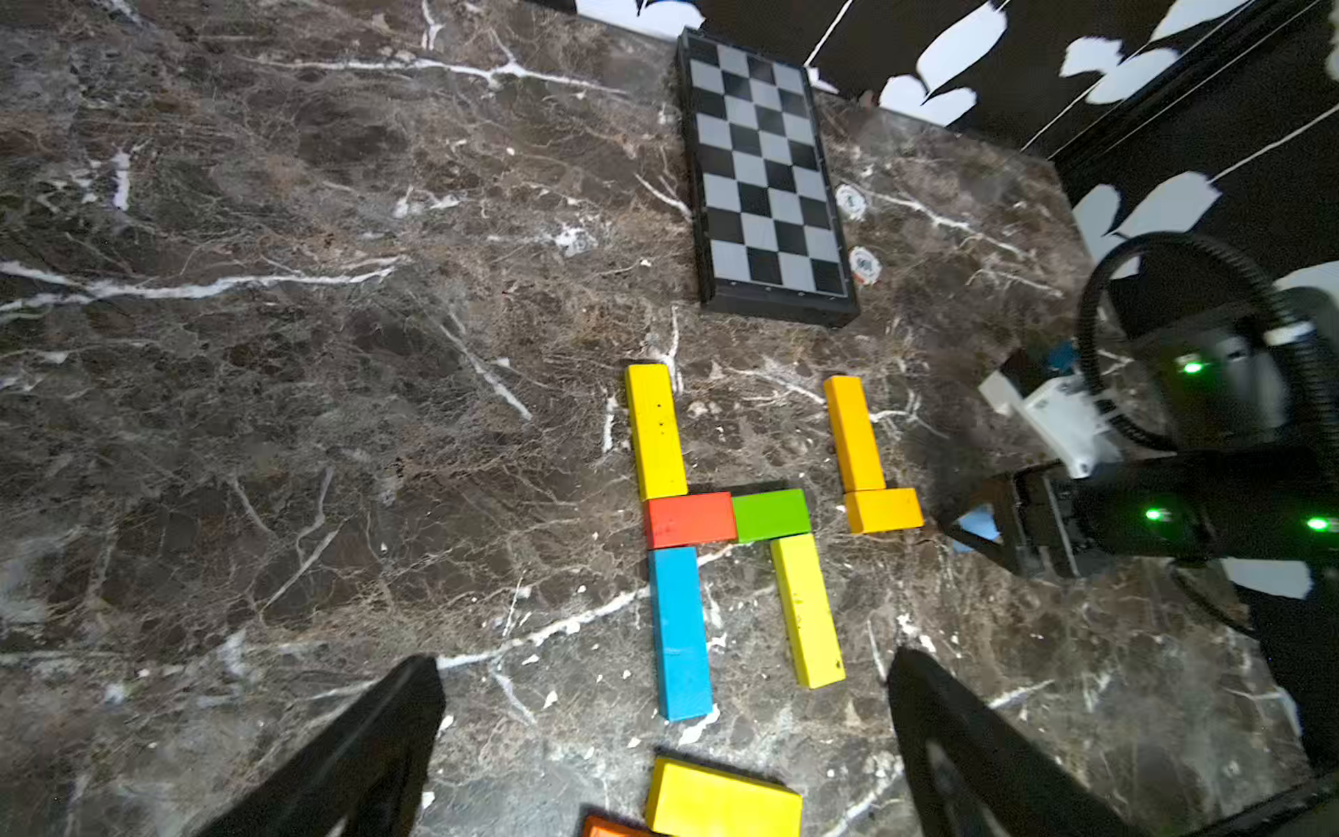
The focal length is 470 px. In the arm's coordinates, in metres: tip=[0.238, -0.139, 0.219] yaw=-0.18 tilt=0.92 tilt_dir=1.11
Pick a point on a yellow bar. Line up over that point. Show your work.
Yellow bar: at (662, 478)
Spot straight below the gripper: (539, 638)
Error right in the image ≈ 0.070 m
Error up in the image ≈ 0.091 m
Image right, in the arm's axes = (cos(yaw), sin(yaw)) = (cos(-0.18), sin(-0.18)) = (0.984, -0.179)
Image up, in the arm's axes = (-sin(yaw), cos(yaw)) = (0.179, 0.984)
Move = error right × image right + error up × image up = 0.070 × (0.984, -0.179) + 0.091 × (0.179, 0.984) = (0.085, 0.077) m
Goal = tip + move = (0.238, -0.139) + (0.085, 0.077) = (0.323, -0.062) m
Length of the move = √(0.085² + 0.077²) = 0.115 m
Lined up to begin with (within 0.02 m)? 0.115 ≥ 0.02, so no
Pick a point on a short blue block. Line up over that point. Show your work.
Short blue block: at (676, 591)
Spot straight below the gripper: (539, 638)
Error right in the image ≈ 0.080 m
Error up in the image ≈ 0.025 m
Image right, in the arm's axes = (cos(yaw), sin(yaw)) = (cos(-0.18), sin(-0.18)) = (0.984, -0.179)
Image up, in the arm's axes = (-sin(yaw), cos(yaw)) = (0.179, 0.984)
Move = error right × image right + error up × image up = 0.080 × (0.984, -0.179) + 0.025 × (0.179, 0.984) = (0.083, 0.010) m
Goal = tip + move = (0.238, -0.139) + (0.083, 0.010) = (0.321, -0.129) m
Length of the move = √(0.083² + 0.010²) = 0.084 m
Lined up to begin with (within 0.02 m)? 0.084 ≥ 0.02, so no
